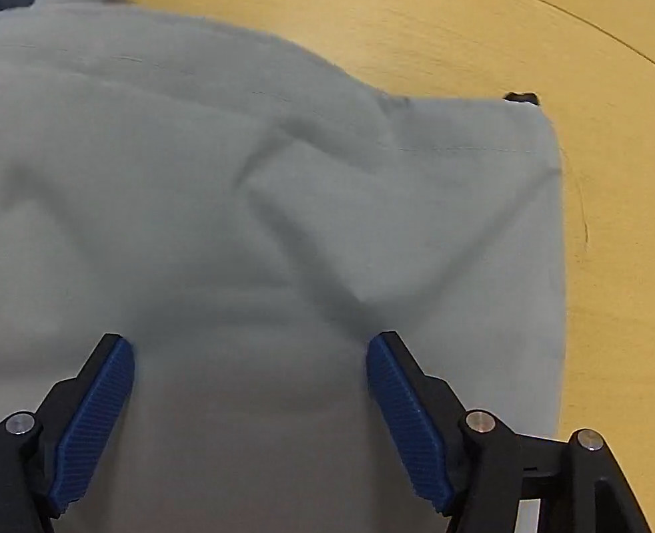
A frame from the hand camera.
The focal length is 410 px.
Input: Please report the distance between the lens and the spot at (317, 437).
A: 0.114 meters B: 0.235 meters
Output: A
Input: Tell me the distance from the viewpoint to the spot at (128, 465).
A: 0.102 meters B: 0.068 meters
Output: A
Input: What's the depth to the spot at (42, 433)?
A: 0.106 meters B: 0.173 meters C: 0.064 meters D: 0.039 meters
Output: C
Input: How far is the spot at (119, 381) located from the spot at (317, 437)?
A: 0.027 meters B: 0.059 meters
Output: B
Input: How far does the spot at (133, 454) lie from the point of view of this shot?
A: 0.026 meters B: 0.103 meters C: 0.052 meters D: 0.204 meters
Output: B
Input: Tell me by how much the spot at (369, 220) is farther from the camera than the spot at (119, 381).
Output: 0.028 meters.
